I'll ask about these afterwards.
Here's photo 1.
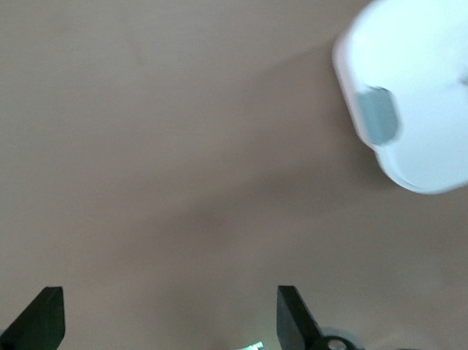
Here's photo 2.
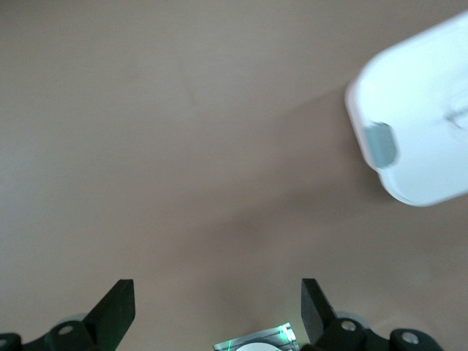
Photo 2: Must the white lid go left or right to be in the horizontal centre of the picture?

left

